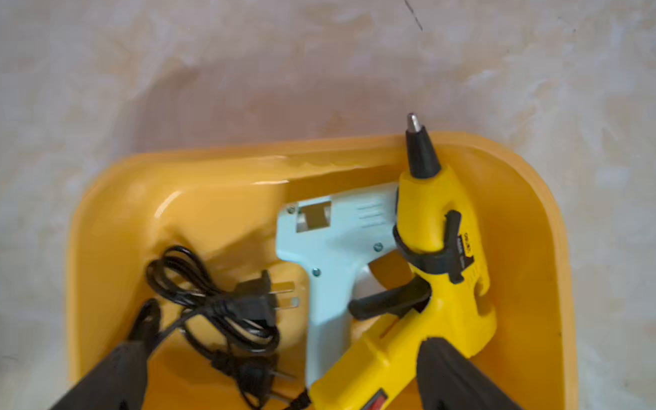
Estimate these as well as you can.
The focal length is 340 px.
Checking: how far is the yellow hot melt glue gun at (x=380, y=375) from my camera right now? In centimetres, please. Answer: Roughly 17.9 cm
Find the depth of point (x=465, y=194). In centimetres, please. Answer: Roughly 17.3 cm
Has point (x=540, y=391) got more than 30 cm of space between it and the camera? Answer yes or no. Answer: No
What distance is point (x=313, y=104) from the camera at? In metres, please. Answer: Roughly 0.233 m
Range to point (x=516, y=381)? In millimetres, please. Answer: Roughly 198 mm
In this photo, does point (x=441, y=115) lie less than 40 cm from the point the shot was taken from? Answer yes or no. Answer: Yes
